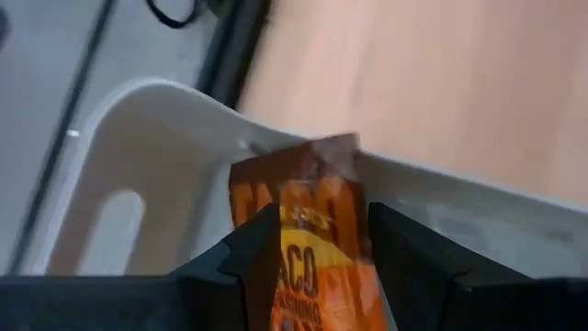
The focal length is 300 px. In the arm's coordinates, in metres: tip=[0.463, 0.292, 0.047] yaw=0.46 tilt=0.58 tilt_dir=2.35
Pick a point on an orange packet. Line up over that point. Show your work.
Orange packet: pixel (317, 248)
Spot straight below the gripper: (324, 220)
Error right in the picture: about -0.001 m
Error up in the picture: about -0.009 m
Picture right, in the arm's axes = (cos(yaw), sin(yaw)) = (cos(0.46), sin(0.46)) = (0.896, 0.444)
Picture up, in the arm's axes = (-sin(yaw), cos(yaw)) = (-0.444, 0.896)
Move = error right * picture right + error up * picture up = -0.001 * (0.896, 0.444) + (-0.009) * (-0.444, 0.896) = (0.003, -0.009) m
Target = tip + move = (0.463, 0.292) + (0.003, -0.009) = (0.466, 0.283) m
Length of the move = sqrt(0.003^2 + (-0.009)^2) = 0.009 m
Lined up before the move (within 0.02 m)? 0.009 < 0.02, so yes
